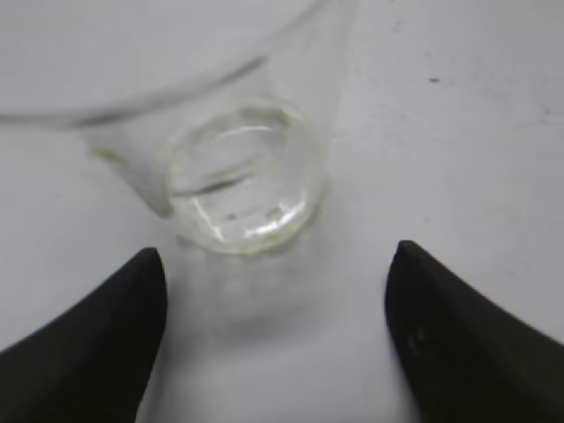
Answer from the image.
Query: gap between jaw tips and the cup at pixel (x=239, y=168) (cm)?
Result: 4.0cm
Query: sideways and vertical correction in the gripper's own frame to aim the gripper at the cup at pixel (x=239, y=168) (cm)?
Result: left by 1.2cm; up by 2.4cm
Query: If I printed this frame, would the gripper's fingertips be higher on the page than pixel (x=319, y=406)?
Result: yes
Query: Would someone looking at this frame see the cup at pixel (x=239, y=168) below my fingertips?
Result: no
